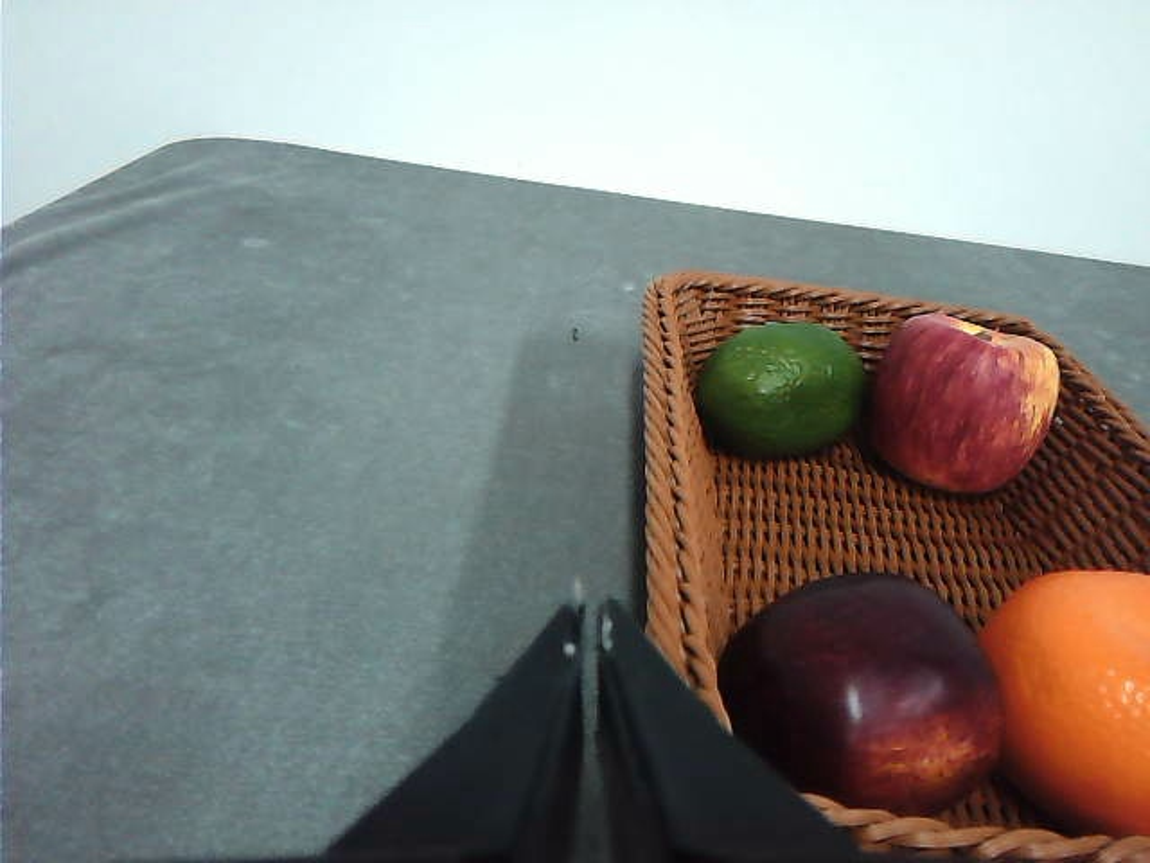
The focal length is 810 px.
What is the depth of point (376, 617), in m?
0.28
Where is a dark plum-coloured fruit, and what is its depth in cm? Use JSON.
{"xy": [866, 691], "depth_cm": 19.0}
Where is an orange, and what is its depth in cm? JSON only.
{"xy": [1077, 694], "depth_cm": 20.3}
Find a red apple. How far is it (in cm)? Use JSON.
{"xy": [965, 401], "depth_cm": 32.4}
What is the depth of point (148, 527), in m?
0.30
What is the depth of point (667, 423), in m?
0.28
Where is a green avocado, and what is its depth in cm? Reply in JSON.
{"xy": [782, 385], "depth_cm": 33.4}
